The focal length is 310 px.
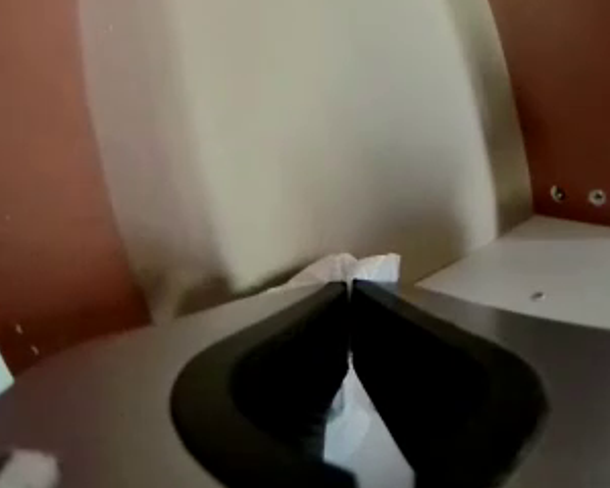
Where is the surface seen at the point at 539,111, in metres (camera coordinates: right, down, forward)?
(0.161, -0.081, 0.161)

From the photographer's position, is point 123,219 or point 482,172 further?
point 482,172

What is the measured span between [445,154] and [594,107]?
0.326 ft

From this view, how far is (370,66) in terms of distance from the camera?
15.1cm

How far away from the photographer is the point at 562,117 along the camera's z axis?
0.146 m

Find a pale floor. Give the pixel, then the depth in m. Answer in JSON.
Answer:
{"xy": [276, 66], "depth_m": 0.141}

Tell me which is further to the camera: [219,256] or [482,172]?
[482,172]

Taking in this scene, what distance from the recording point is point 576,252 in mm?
146

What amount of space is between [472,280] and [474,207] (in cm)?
5.3

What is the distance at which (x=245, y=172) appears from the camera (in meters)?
0.155

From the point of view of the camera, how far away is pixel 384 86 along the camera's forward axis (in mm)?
156

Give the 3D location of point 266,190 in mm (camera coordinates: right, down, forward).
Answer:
(-20, -27, 159)

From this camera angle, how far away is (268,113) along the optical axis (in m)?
0.148

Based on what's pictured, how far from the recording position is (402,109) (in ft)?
0.532

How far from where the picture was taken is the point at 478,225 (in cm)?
19.3

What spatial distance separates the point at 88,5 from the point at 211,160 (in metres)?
0.105

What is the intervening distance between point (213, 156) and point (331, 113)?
2.60 inches
